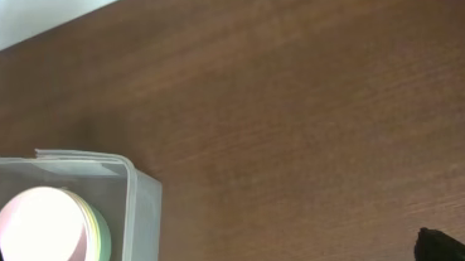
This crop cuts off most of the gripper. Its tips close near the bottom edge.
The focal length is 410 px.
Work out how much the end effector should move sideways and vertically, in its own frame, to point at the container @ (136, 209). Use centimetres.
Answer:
left by 6.0, then down by 17.6
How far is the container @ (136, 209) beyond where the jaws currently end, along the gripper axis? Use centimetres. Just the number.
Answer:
23.5
